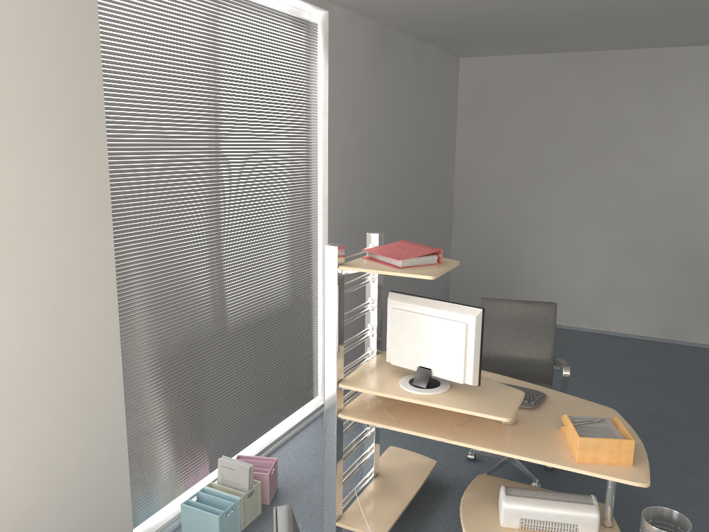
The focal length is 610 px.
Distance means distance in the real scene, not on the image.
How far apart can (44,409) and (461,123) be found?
5667 mm

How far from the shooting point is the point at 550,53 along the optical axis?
6541 mm

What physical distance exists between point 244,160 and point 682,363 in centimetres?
467

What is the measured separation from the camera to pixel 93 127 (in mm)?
2600

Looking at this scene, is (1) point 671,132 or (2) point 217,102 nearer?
(2) point 217,102

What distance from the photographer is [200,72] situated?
3254 millimetres

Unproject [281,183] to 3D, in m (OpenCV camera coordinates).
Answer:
(-0.48, -0.55, 4.06)

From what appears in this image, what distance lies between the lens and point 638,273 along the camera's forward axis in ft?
21.4

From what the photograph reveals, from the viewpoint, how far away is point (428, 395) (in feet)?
9.40

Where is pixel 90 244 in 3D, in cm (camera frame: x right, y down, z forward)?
(-114, -9, 264)

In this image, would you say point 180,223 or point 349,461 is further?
point 349,461

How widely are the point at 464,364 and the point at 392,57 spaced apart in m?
3.34

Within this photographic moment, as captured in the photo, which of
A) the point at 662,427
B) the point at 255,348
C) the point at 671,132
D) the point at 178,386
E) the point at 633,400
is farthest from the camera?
the point at 671,132

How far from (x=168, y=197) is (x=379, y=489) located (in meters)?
1.96

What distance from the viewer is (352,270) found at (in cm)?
283

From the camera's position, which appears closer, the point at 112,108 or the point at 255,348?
the point at 112,108

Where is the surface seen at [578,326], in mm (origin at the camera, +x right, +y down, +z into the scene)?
(2517, 681, 6899)

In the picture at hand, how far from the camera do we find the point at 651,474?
12.8ft

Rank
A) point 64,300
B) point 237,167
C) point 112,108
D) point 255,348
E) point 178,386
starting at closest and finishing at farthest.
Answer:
point 64,300 < point 112,108 < point 178,386 < point 237,167 < point 255,348

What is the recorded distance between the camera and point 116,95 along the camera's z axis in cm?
278

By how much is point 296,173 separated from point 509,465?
2395mm

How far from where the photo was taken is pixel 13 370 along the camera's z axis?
2376 mm

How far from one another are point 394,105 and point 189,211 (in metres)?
2.72
